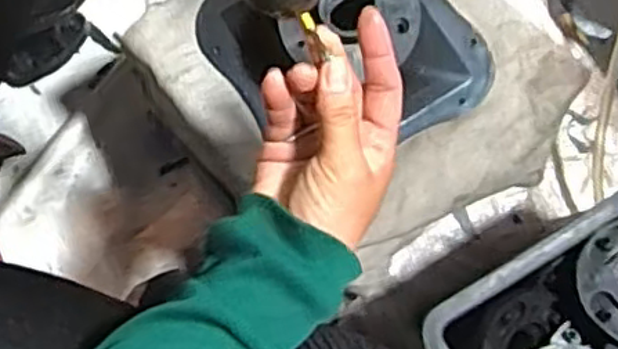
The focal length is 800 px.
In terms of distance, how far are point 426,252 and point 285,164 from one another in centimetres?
43.3

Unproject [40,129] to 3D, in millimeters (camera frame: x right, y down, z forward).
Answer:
(-288, -48, 864)

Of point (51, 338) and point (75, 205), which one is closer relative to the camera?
point (51, 338)

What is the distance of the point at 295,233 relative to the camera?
1.340 feet

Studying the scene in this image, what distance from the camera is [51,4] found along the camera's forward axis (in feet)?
2.430

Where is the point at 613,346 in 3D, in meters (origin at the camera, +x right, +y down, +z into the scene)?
(0.225, 0.127, 0.593)

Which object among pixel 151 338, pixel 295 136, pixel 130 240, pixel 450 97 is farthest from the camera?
pixel 130 240

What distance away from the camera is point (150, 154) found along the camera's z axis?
2.805 feet

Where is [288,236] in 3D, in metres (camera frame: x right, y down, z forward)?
(-0.011, 0.031, 0.410)

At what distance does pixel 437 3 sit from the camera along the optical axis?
2.019 ft

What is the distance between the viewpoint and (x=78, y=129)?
840 millimetres

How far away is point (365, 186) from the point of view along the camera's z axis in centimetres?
40.8

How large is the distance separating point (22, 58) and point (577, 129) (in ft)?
1.935

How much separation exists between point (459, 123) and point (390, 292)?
28.3cm

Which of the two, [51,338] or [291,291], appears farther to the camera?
[51,338]

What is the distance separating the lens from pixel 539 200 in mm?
864

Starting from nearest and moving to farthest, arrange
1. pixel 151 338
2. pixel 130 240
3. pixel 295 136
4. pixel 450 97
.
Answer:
pixel 151 338, pixel 295 136, pixel 450 97, pixel 130 240

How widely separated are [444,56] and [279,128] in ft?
0.719

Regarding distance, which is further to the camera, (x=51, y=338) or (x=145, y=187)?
(x=145, y=187)

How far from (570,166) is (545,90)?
10.80 inches

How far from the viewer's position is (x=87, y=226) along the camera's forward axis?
0.841 meters

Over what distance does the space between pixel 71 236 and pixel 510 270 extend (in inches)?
18.20

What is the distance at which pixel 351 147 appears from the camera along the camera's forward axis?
406 mm
